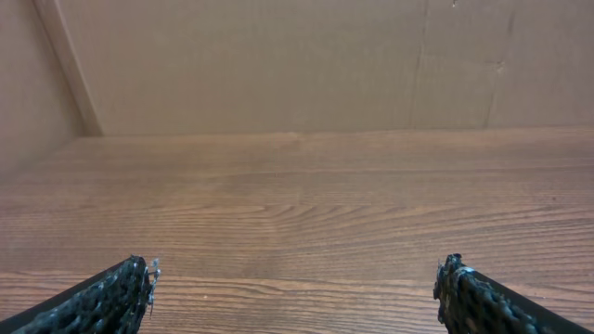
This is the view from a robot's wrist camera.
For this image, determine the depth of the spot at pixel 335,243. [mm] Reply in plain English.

About 337 mm from the camera.

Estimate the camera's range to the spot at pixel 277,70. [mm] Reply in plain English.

About 568 mm from the camera.

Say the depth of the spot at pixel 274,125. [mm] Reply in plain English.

622 mm or so.

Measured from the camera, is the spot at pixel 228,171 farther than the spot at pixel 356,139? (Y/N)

N

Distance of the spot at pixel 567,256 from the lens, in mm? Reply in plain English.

302 mm.

